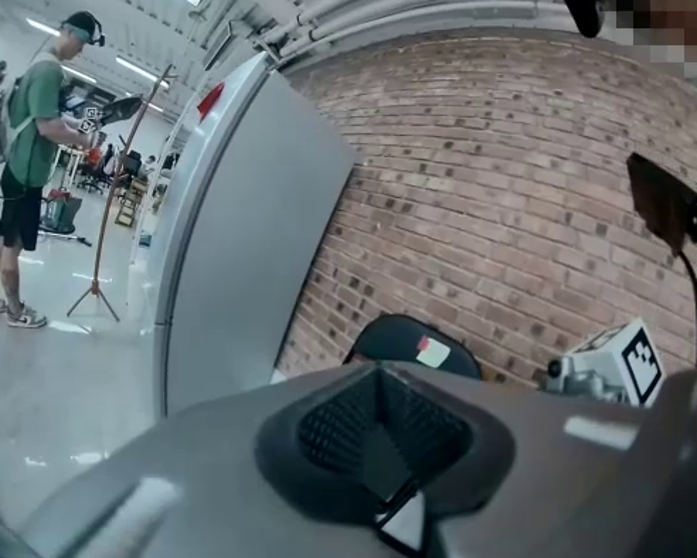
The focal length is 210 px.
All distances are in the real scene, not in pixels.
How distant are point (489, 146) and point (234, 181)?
0.853m

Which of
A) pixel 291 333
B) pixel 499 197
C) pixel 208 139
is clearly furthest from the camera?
pixel 291 333

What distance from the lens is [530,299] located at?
0.493m

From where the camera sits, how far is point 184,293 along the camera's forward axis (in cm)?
57.9

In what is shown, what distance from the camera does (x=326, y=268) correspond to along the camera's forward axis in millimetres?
951

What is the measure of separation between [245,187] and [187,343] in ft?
1.790

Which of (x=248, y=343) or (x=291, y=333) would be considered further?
(x=291, y=333)

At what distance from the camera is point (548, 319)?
45.7cm

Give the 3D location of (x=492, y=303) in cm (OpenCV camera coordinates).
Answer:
(42.6, 8.3, 55.9)

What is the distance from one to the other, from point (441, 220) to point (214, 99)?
2.861 ft

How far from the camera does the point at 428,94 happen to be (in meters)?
0.722

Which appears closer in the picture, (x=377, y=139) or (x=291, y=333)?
(x=377, y=139)

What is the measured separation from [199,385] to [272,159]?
34.33 inches

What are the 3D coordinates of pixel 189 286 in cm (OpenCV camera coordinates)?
(-48.2, 3.2, 58.1)

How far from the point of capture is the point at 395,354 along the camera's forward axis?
66.4 centimetres

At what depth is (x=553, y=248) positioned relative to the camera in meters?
0.458

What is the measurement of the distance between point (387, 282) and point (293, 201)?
17.66 inches

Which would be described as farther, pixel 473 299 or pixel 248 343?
pixel 248 343

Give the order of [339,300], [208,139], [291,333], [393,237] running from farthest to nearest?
[291,333] → [339,300] → [393,237] → [208,139]

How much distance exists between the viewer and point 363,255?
2.769 feet

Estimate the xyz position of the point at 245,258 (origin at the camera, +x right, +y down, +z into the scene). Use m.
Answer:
(-0.346, -0.064, 0.690)

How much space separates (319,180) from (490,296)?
726 mm

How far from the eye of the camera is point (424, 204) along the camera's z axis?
27.99 inches
